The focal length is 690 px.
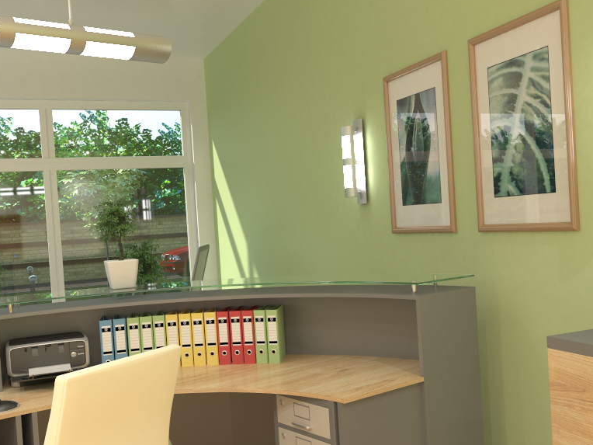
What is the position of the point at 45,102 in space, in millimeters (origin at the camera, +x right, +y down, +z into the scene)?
(-2846, -1364, 7968)

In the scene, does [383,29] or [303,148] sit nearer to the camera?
[383,29]

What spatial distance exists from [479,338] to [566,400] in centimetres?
125

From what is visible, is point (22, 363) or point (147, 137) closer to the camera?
point (22, 363)

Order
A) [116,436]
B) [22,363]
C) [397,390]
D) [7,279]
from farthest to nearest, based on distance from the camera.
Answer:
[7,279] > [22,363] > [397,390] > [116,436]

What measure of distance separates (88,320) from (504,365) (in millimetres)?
2243

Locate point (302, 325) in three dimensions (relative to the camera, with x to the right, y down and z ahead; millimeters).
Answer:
(33, 566, 3790)

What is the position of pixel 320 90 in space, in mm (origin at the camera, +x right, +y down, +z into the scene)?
(185, -1023, 5357)

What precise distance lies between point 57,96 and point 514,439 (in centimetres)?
642

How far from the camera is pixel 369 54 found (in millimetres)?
4588

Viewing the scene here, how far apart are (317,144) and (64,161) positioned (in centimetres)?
381

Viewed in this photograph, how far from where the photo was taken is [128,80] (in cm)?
821

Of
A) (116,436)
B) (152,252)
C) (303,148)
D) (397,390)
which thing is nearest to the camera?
(116,436)

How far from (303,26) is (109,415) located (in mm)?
4141

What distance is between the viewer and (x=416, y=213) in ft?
13.6

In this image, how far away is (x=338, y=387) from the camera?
117 inches

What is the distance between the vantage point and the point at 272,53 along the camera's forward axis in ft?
20.6

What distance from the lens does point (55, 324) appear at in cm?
377

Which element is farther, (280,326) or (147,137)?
(147,137)

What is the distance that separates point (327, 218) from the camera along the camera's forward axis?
17.6 ft

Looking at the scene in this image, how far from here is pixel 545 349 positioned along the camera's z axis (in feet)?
10.3

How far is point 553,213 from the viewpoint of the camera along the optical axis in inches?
120

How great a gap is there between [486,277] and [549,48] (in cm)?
118
